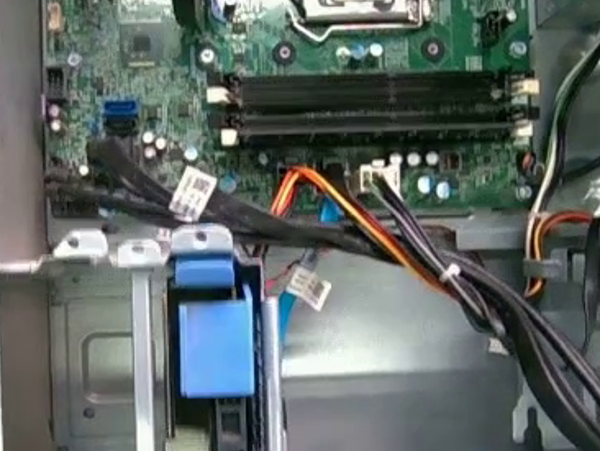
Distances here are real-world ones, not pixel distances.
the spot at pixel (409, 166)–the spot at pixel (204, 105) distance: 4.2 inches.
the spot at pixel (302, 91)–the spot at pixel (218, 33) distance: 2.0 inches.
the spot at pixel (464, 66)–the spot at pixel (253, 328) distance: 8.4 inches.
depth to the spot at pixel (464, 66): 13.5 inches.
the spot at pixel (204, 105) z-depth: 12.7 inches.
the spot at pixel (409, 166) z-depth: 13.1 inches.
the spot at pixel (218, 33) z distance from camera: 12.8 inches.
